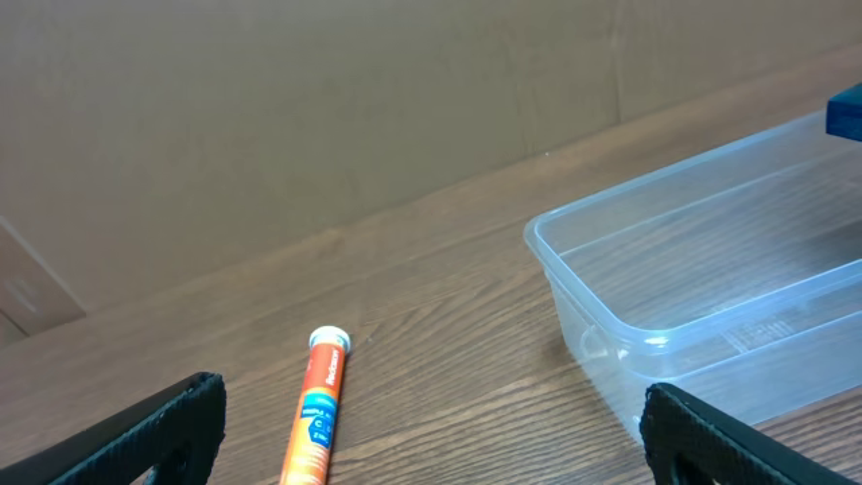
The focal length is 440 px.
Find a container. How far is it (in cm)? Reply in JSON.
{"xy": [702, 263], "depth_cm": 34.9}
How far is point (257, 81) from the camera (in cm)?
52.1
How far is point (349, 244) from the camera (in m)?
0.561
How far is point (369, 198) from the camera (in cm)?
61.5
